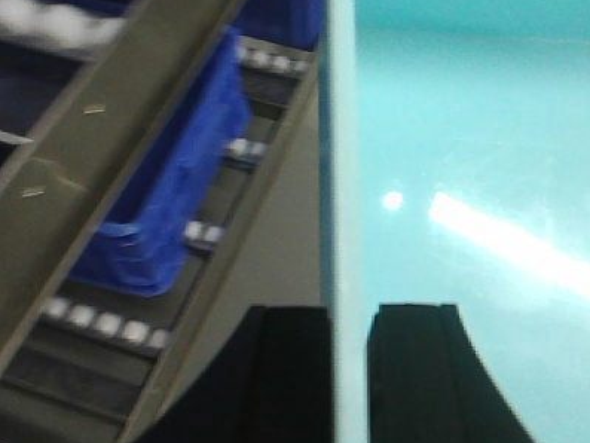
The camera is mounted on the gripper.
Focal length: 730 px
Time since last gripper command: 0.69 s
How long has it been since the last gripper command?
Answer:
It has been 0.69 s since the last gripper command.
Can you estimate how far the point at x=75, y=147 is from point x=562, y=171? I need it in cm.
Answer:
26.5 cm
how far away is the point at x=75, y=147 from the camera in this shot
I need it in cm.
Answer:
39.1 cm
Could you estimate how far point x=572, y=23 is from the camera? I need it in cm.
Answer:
22.2 cm
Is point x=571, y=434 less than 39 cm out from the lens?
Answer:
yes
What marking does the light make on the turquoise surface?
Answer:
There is a bright white diagonal streak of glare, with a small round bright spot beside it.
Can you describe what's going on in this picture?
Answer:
A dark two-fingered gripper reaches in from the bottom, with the edge of a smooth, shiny light-turquoise object between its fingers. To the left, blue plastic bins sit on metal-framed tracks with rows of whitish rollers. The picture is rather blurry.
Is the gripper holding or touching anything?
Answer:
It seems to have the turquoise object's edge between its fingers.
